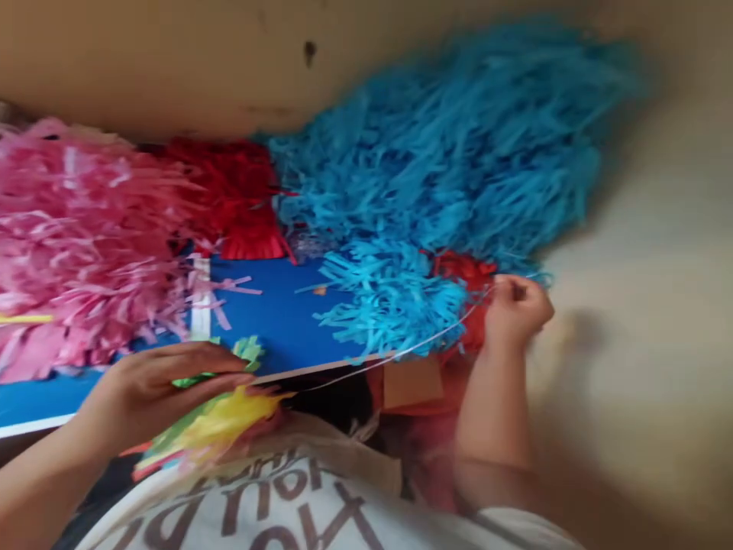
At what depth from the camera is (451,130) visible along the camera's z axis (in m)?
0.328

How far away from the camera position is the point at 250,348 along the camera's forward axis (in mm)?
324

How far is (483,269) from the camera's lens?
1.601 ft

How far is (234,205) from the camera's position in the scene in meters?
0.386

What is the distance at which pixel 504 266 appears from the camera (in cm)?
48.8

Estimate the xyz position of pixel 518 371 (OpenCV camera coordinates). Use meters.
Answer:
(0.196, 0.165, 0.317)

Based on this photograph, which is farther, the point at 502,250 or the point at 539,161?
the point at 502,250

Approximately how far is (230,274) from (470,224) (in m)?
0.422

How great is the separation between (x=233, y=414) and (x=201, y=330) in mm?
149

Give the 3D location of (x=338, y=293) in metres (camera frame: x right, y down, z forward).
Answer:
(-0.049, 0.043, 0.422)

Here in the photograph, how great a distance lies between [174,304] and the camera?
331 millimetres

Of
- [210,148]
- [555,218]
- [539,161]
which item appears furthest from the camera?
[210,148]

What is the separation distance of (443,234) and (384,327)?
0.760ft

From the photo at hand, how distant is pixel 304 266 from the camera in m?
0.427

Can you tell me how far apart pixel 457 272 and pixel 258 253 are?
0.381m

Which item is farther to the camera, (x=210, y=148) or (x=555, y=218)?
(x=210, y=148)

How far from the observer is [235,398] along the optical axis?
29.0 centimetres

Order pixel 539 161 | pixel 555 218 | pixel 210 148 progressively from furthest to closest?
pixel 210 148 → pixel 555 218 → pixel 539 161

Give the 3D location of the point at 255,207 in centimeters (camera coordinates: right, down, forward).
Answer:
(-18.8, -15.1, 40.0)

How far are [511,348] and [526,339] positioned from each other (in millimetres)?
25

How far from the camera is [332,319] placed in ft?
1.297

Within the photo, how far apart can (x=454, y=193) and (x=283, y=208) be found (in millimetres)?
283
